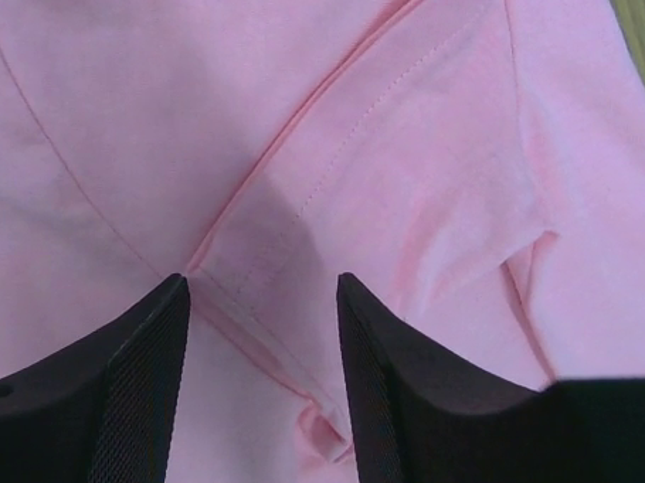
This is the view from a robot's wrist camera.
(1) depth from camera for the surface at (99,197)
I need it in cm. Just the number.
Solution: 14.9
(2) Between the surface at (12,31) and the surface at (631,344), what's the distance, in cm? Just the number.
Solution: 24.8
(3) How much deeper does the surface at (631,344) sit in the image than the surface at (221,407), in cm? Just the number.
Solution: 5.9
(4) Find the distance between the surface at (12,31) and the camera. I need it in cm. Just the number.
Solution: 13.4
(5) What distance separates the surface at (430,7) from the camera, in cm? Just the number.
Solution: 16.7
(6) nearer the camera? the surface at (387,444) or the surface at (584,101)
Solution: surface at (387,444)
